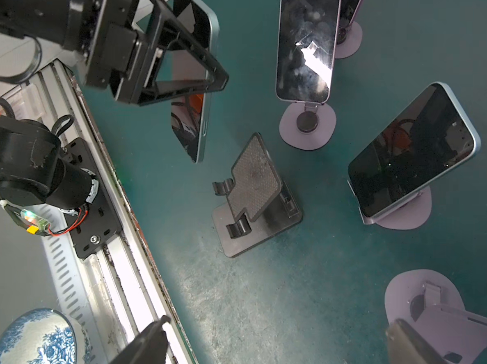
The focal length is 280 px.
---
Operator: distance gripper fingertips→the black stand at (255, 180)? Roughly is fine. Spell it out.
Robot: twenty centimetres
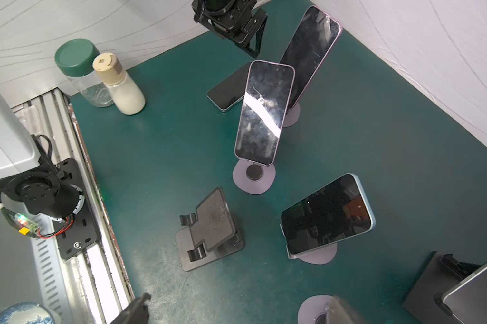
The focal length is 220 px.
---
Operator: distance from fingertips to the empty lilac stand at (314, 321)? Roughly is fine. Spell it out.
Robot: thirty-one centimetres
